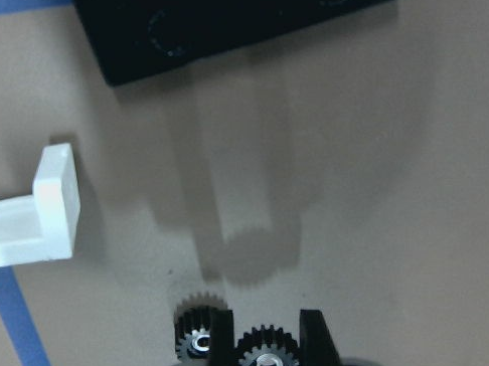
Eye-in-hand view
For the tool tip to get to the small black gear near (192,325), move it 1 inch left, 0 inches up and 0 inches forward.
